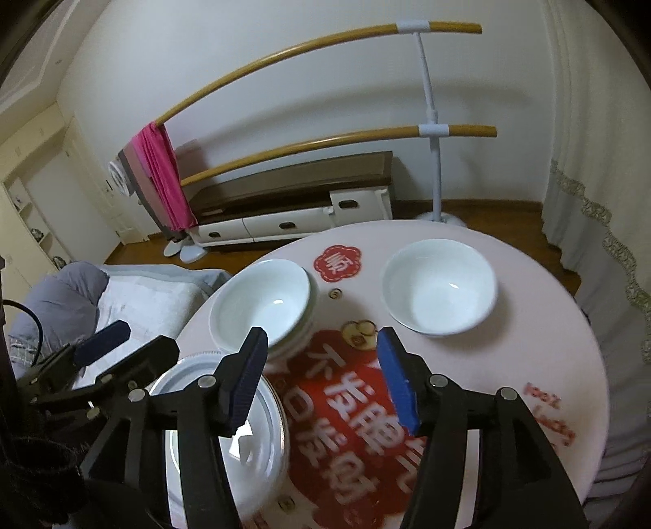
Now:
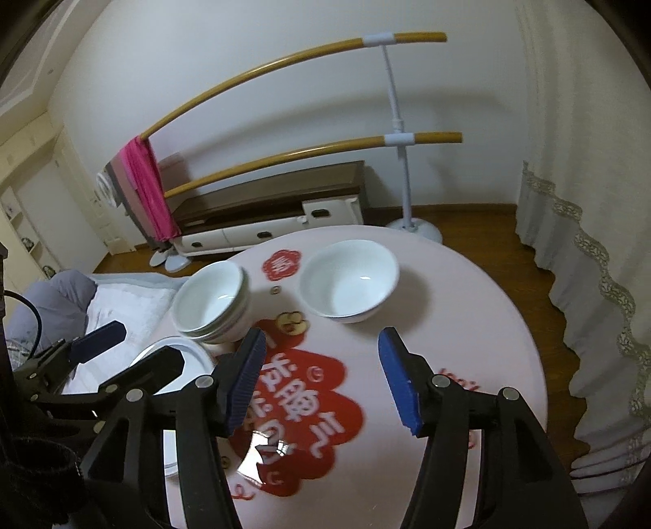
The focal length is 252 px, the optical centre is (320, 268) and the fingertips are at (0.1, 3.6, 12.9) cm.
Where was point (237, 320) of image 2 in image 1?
[296, 332]
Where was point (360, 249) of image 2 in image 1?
[444, 250]
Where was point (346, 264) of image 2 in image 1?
[428, 267]
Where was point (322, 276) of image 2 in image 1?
[401, 280]
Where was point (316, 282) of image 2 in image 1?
[395, 287]
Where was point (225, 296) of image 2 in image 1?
[281, 302]
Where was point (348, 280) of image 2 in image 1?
[427, 285]
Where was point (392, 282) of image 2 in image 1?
[492, 291]
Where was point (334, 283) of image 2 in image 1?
[413, 288]
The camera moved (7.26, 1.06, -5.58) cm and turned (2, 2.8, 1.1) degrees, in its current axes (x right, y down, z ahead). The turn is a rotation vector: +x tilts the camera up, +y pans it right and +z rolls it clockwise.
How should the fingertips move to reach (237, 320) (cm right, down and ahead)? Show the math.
Same point in image 1: (296, 332)
Lens distortion: too large to triangulate
Depth ≈ 28.3 cm
Right of the camera ≈ -9.9 cm
Down from the camera ≈ 6.2 cm
From the fingertips = (right, down, depth) - fingertips = (-9.9, 6.2, 28.3) - (0.1, 3.6, 12.9) = (-10.0, 2.6, 15.4) cm
Would the fingertips close on that exact spot? no
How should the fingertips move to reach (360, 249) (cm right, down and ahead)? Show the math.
Same point in image 1: (444, 250)
Lens distortion: too large to triangulate
Depth ≈ 31.2 cm
Right of the camera = (x - centre x) × depth / focal length = (360 - 320) × 31.2 / 252 = 5.0 cm
Down from the camera = (y - centre y) × depth / focal length = (249 - 268) × 31.2 / 252 = -2.4 cm
From the fingertips = (right, down, depth) - fingertips = (5.0, -2.4, 31.2) - (0.1, 3.6, 12.9) = (4.9, -6.0, 18.3) cm
Would the fingertips close on that exact spot? no
